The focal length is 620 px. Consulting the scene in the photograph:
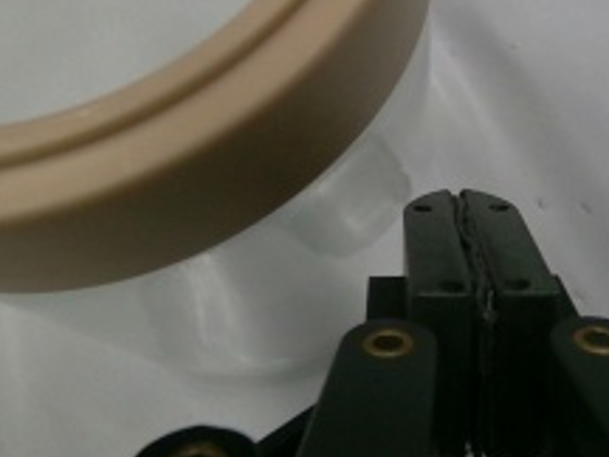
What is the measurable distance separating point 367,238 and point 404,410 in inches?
2.93

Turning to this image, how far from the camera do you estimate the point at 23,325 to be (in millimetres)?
154

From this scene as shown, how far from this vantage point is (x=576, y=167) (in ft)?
0.454

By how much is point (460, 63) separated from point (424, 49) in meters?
0.011

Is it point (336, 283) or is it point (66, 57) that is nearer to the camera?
point (336, 283)

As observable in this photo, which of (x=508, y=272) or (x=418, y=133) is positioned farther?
(x=418, y=133)

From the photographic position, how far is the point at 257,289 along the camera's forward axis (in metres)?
0.131

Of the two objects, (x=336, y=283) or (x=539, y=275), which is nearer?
(x=539, y=275)

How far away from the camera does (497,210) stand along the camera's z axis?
95mm

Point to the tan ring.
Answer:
[159, 162]

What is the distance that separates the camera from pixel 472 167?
0.144m

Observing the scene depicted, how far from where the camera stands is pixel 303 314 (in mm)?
128

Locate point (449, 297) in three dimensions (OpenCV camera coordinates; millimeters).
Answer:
(18, 9, 75)

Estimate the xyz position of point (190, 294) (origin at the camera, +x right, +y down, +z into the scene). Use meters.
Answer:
(-0.023, 0.013, 0.133)

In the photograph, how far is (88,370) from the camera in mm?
146

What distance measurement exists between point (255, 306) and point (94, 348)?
0.042 m

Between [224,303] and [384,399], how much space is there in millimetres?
75

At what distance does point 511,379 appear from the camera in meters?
0.073
